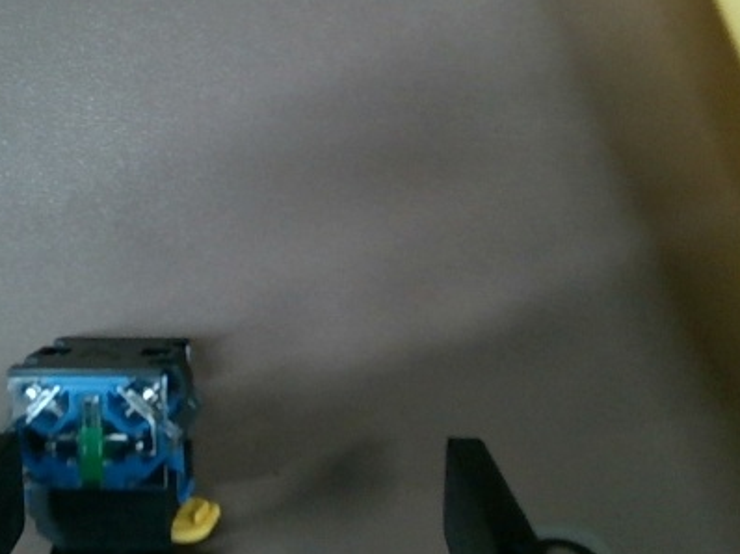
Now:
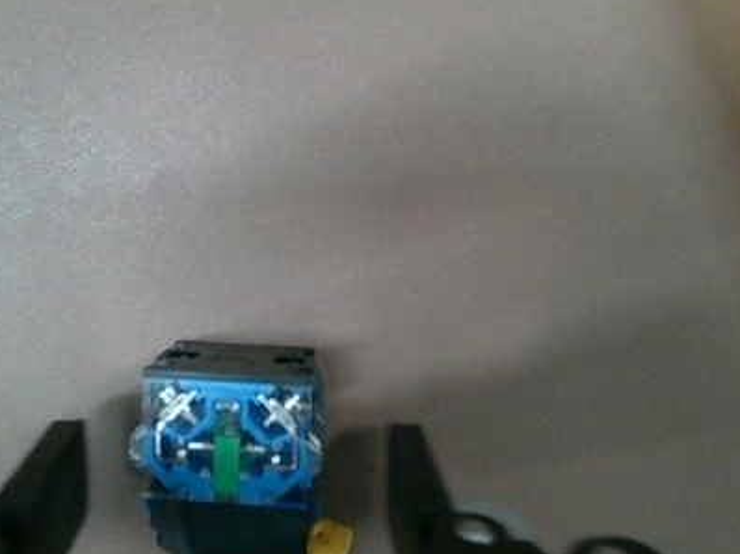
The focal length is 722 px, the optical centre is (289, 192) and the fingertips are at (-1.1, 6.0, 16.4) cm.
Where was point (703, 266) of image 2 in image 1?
[572, 264]
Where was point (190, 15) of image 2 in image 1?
[100, 44]
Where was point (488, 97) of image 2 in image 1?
[379, 121]
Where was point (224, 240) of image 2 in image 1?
[134, 258]
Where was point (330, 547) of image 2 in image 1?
[194, 524]
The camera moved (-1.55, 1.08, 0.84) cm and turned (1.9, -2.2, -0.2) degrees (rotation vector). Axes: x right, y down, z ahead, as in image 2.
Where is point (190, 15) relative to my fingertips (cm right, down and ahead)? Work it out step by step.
Same point in image 1: (100, 44)
Lens distortion: small
With the camera's turn undone = (100, 44) rotated by (-1.9, 2.2, 0.2) degrees = (131, 69)
Disparity in x = 131 - 190 = -59 px
Pixels from centre = 131 - 289 = -158 px
Depth = (focal length * move right - pixels from centre * move ahead) / disparity = (722 * (-1.55) - (-158) * 0.84) / (-59) = (-1119.1 - (-132.72)) / (-59) = -986.38 / (-59) = 16.7 cm
Right of the camera = (x - centre x) * depth / focal length = (190 - 289) * 16.7 / 722 = -2.3 cm
Down from the camera = (y - centre y) * depth / focal length = (15 - 192) * 16.7 / 722 = -4.1 cm
From the fingertips = (right, down, depth) - fingertips = (-2.3, -4.1, 16.7) - (-1.1, 6.0, 16.4) = (-1.2, -10.1, 0.3) cm
Is that point where the fingertips would close? no
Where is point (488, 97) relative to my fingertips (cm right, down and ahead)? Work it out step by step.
Same point in image 1: (379, 121)
Lens distortion: small
With the camera's turn undone = (379, 121) rotated by (-1.9, 2.2, 0.2) degrees = (407, 145)
Disparity in x = 407 - 488 = -81 px
Pixels from centre = 407 - 289 = 118 px
Depth = (focal length * move right - pixels from centre * move ahead) / disparity = (722 * (-1.55) - 118 * 0.84) / (-81) = (-1119.1 - 99.12) / (-81) = -1218.22 / (-81) = 15.0 cm
Right of the camera = (x - centre x) * depth / focal length = (488 - 289) * 15.0 / 722 = 4.1 cm
Down from the camera = (y - centre y) * depth / focal length = (97 - 192) * 15.0 / 722 = -2.0 cm
From the fingertips = (right, down, depth) - fingertips = (4.1, -2.0, 15.0) - (-1.1, 6.0, 16.4) = (5.2, -8.0, -1.4) cm
Is that point where the fingertips would close? no
